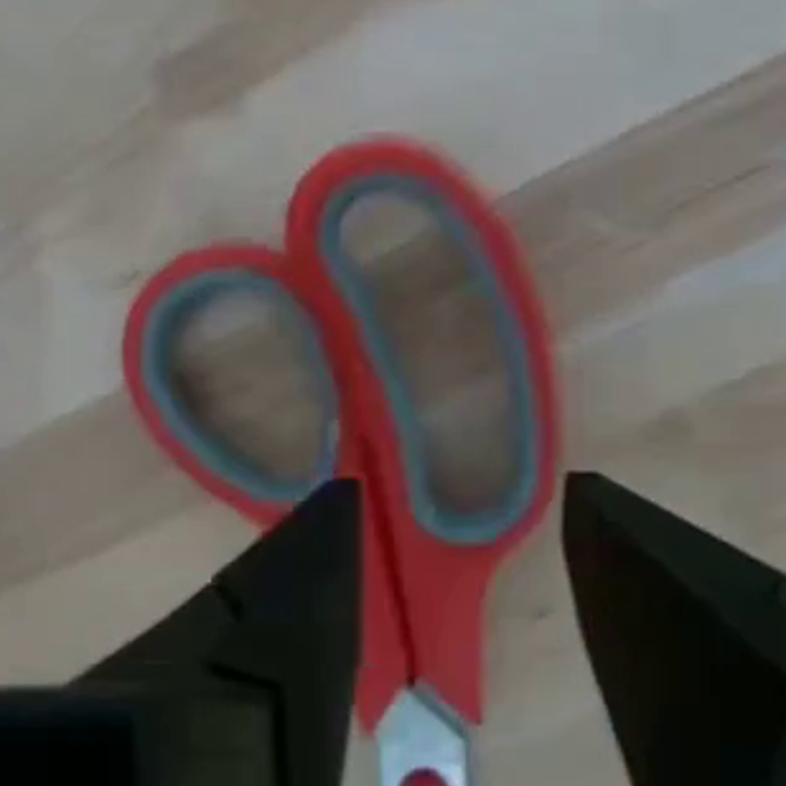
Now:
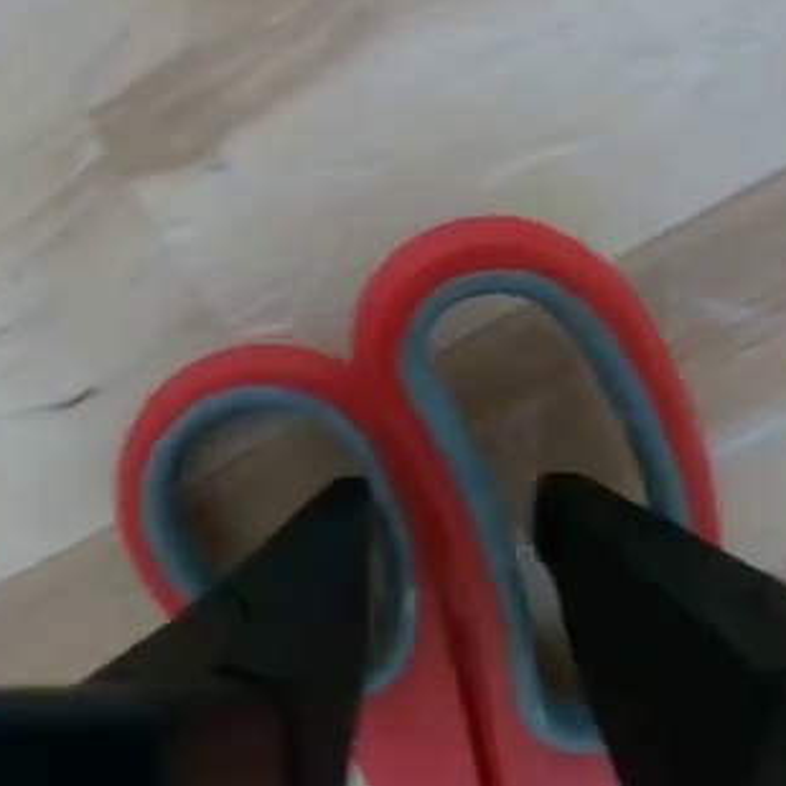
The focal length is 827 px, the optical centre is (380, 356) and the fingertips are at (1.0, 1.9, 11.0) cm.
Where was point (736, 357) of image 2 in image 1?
[611, 262]
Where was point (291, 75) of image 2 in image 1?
[288, 47]
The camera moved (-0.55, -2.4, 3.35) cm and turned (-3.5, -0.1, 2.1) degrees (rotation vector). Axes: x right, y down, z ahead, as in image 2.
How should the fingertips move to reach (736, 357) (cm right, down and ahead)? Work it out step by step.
Match in image 1: (611, 262)
Lens distortion: small
With the camera's turn undone = (611, 262) rotated by (3.5, 0.1, -2.1) degrees = (610, 202)
Shift in y = 202 - 357 = -155 px
Pixels from centre = 202 - 356 = -154 px
Depth = (focal length × move down - pixels from centre × move ahead) / shift = (827 × (-2.4) - (-154) × 3.35) / (-155) = (-1984.8 - (-515.9)) / (-155) = -1468.9 / (-155) = 9.5 cm
Right of the camera = (x - centre x) × depth / focal length = (736 - 380) × 9.5 / 827 = 4.1 cm
Down from the camera = (y - centre y) × depth / focal length = (357 - 356) × 9.5 / 827 = 0.0 cm
From the fingertips = (right, down, depth) - fingertips = (4.1, 0.0, 9.5) - (1.0, 1.9, 11.0) = (3.1, -1.9, -1.5) cm
Would the fingertips close on that exact spot? no
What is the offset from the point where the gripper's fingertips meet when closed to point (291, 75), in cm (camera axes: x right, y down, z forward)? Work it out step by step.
Match in image 1: (288, 47)
Lens distortion: small
With the camera's turn undone = (288, 47) rotated by (3.5, 0.1, -2.1) degrees = (275, -8)
Shift in y = -8 - 75 = -83 px
Pixels from centre = -8 - 356 = -364 px
Depth = (focal length × move down - pixels from centre × move ahead) / shift = (827 × (-2.4) - (-364) × 3.35) / (-83) = (-1984.8 - (-1219.4)) / (-83) = -765.4 / (-83) = 9.2 cm
Right of the camera = (x - centre x) × depth / focal length = (291 - 380) × 9.2 / 827 = -1.0 cm
Down from the camera = (y - centre y) × depth / focal length = (75 - 356) × 9.2 / 827 = -3.1 cm
From the fingertips = (right, down, depth) - fingertips = (-1.0, -3.1, 9.2) - (1.0, 1.9, 11.0) = (-2.0, -5.0, -1.8) cm
Would the fingertips close on that exact spot? no
